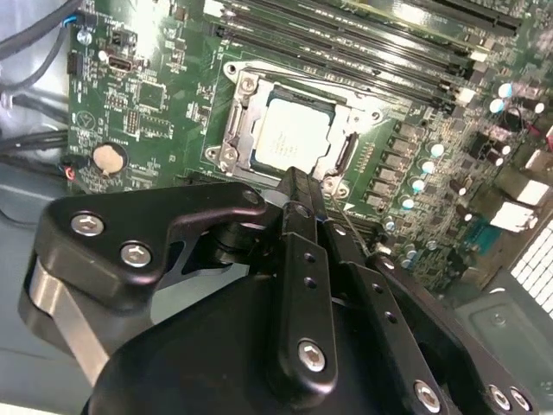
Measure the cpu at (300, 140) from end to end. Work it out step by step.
True size ≈ 4.6 cm
Opposite edges: (258, 126), (326, 149)
Apparent size = sqrt((326 - 258)^2 + (149 - 126)^2) = 72 px
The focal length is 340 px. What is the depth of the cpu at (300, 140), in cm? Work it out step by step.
Distance = focal length * true size / apparent size = 340 * 4.6 / 72 = 21.7 cm
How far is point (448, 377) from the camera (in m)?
0.09
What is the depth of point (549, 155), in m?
0.21
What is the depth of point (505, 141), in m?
0.22
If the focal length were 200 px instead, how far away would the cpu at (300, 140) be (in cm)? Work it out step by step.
Distance = focal length * true size / apparent size = 200 * 4.6 / 72 = 12.8 cm
